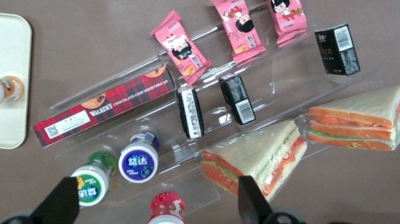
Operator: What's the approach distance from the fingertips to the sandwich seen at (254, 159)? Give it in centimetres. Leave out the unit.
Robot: 16.0
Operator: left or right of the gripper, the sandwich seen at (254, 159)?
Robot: right
